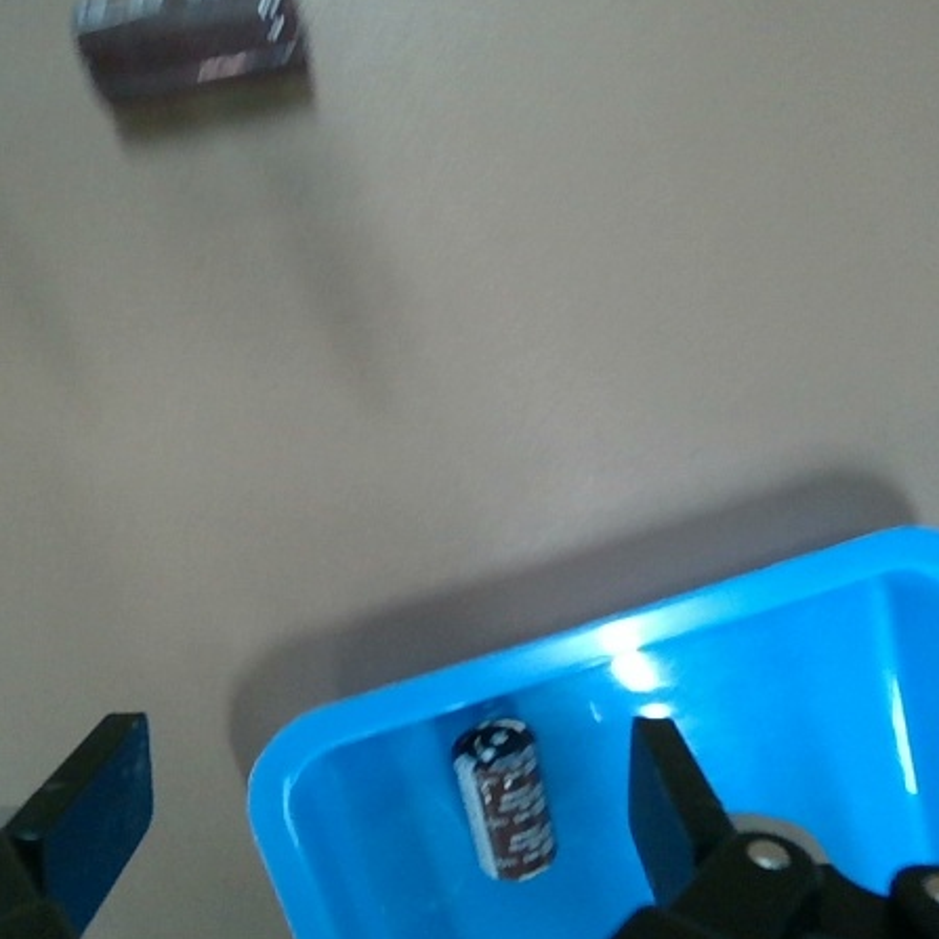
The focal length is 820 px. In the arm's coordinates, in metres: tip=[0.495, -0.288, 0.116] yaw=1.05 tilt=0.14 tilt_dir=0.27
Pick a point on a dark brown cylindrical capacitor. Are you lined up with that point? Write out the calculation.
Dark brown cylindrical capacitor: at (498, 769)
Spot straight below the gripper: (377, 565)
Gap right in the picture: about 0.038 m
Gap up in the picture: about -0.064 m
Picture right, in the arm's axes = (cos(yaw), sin(yaw)) = (cos(1.05), sin(1.05)) = (0.498, 0.867)
Picture up, in the arm's axes = (-sin(yaw), cos(yaw)) = (-0.867, 0.498)
Move = gap right * picture right + gap up * picture up = 0.038 * (0.498, 0.867) + (-0.064) * (-0.867, 0.498) = (0.074, 0.001) m
Target = tip + move = (0.495, -0.288) + (0.074, 0.001) = (0.569, -0.287) m
Distance to move = sqrt(0.074^2 + 0.001^2) = 0.074 m
Lined up (within 0.02 m)? 0.074 >= 0.02, so no
